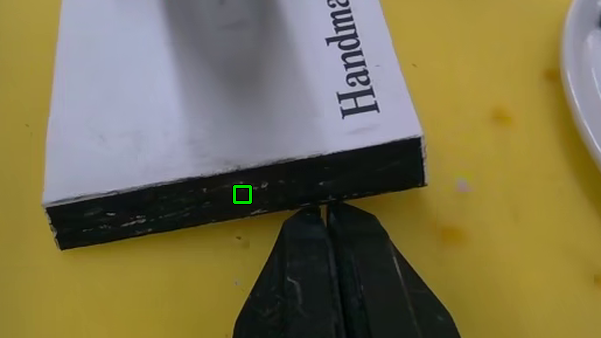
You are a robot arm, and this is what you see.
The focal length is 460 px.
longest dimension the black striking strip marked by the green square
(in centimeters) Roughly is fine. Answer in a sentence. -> Taking its longest dimension, the black striking strip marked by the green square measures about 8 centimeters.
